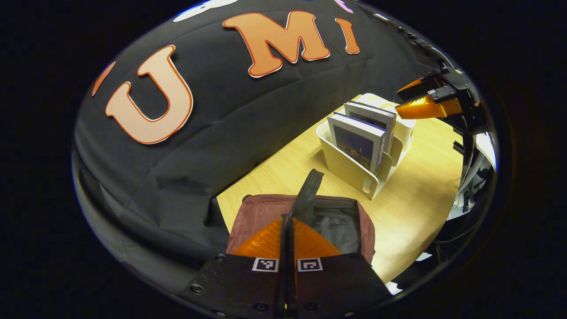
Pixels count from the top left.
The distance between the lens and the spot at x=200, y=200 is 54 centimetres.
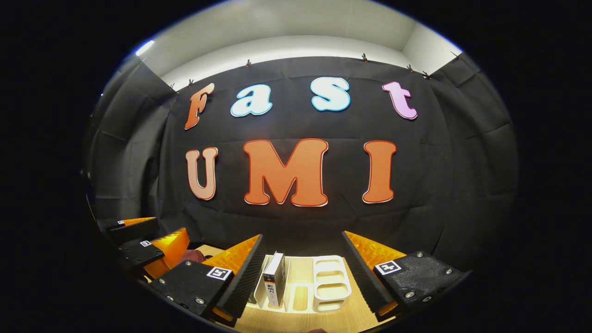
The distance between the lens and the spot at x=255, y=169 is 64 centimetres.
